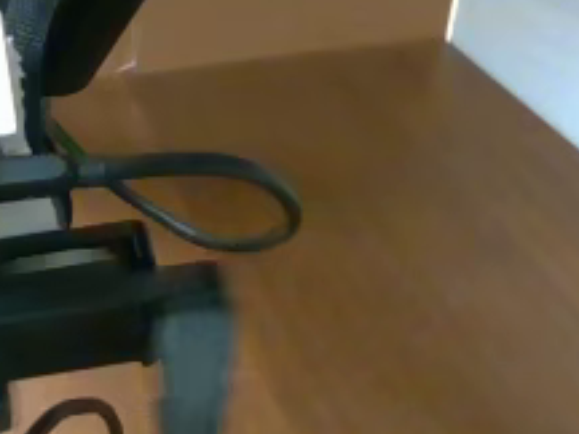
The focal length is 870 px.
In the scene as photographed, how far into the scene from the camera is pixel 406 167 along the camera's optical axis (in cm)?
93.4

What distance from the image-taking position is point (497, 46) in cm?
110.5

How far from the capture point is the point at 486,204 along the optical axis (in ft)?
2.921

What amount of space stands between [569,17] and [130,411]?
25.22 inches

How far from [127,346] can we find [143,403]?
397mm

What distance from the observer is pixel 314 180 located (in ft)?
2.950

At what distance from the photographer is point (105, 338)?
0.240 metres

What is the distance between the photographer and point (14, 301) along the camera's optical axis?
0.223 meters

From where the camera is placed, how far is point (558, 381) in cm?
70.2

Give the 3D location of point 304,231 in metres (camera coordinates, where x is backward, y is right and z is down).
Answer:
(-0.824, 0.010, 0.014)

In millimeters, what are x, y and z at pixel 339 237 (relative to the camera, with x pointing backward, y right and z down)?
(-825, 41, 19)

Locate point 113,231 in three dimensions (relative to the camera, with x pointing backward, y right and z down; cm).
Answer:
(-23.6, -4.9, 0.4)

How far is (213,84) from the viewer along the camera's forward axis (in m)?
1.052

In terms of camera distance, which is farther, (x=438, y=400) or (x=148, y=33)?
(x=148, y=33)

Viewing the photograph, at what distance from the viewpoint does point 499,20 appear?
1092mm

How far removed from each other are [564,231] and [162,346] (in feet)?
2.295

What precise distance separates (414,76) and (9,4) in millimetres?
899

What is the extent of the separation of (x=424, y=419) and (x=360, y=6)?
0.622m

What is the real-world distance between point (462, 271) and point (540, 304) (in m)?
0.067

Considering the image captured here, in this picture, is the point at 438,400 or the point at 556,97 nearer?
the point at 438,400
